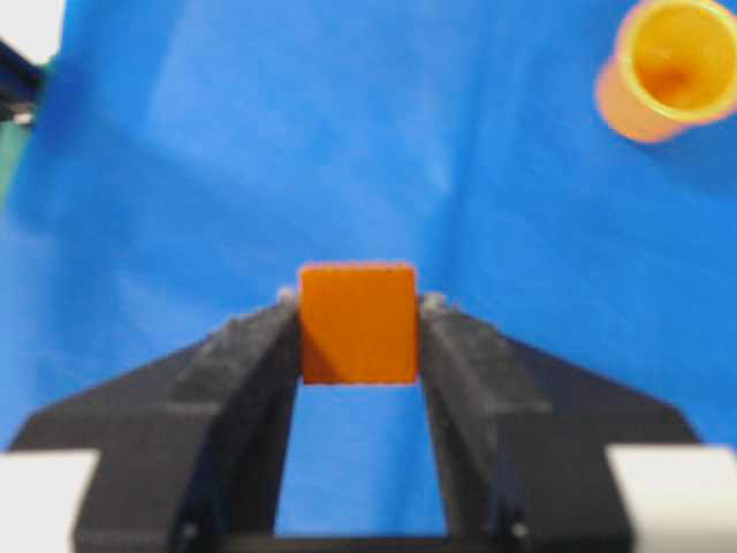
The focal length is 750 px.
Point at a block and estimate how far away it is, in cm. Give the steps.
Pixel: (359, 323)
Edge pixels: (358, 263), (358, 384)
Size in the image = 384 - 263 = 121 px
Actual size ≈ 2.5 cm
Distance from the camera = focal length · actual size / size in the image = 750 · 2.5 / 121 = 15.5 cm
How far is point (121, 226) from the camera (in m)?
0.400
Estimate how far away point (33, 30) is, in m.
0.400
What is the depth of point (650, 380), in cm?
39.1
